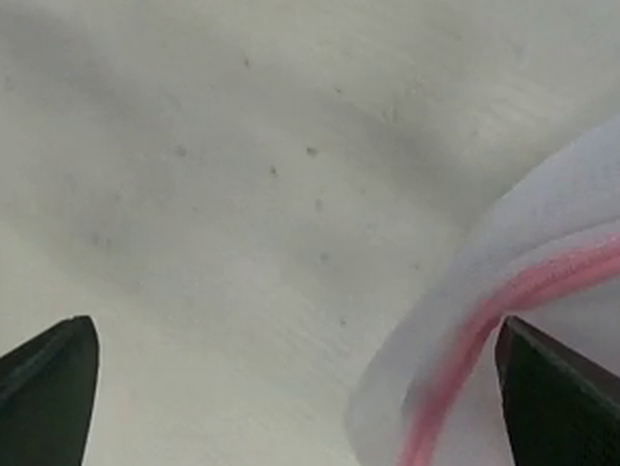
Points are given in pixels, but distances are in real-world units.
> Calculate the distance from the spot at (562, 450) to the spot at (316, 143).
14.1 cm.
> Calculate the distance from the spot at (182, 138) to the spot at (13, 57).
8.6 cm.
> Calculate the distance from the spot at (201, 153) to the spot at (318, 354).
7.4 cm.
